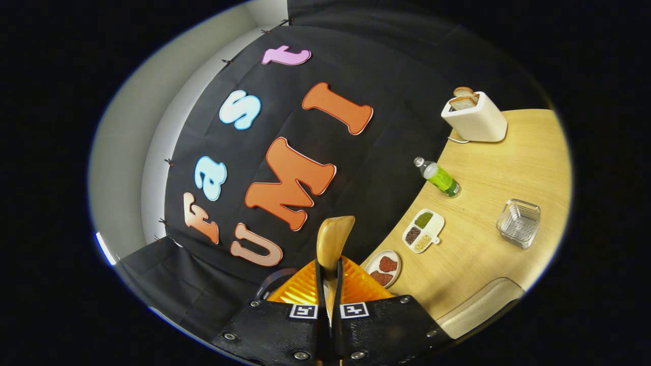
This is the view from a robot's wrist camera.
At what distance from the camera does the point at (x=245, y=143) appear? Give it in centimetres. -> About 63.4 cm
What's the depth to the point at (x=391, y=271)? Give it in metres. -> About 0.506 m
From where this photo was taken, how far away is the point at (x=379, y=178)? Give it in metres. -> About 0.674 m
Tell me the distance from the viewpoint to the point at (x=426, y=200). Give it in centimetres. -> About 59.0 cm
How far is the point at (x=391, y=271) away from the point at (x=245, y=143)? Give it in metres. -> About 0.859 m
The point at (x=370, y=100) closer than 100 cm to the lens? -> Yes
